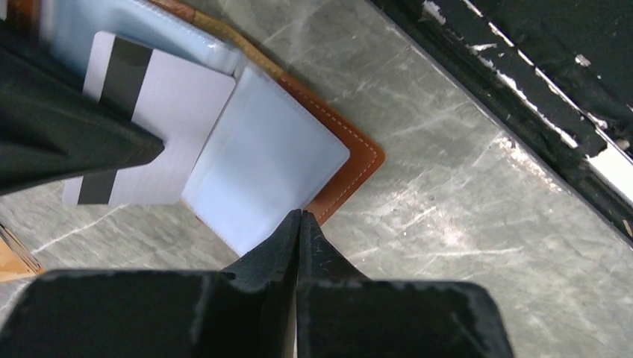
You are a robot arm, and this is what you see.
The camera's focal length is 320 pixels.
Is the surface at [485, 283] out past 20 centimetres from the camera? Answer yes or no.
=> No
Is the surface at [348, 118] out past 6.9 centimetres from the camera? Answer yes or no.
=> Yes
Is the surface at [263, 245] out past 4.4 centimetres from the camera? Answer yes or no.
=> Yes
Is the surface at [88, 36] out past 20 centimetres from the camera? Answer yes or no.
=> No
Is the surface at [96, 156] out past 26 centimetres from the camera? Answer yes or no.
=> No
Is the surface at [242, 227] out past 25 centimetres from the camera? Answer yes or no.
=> No
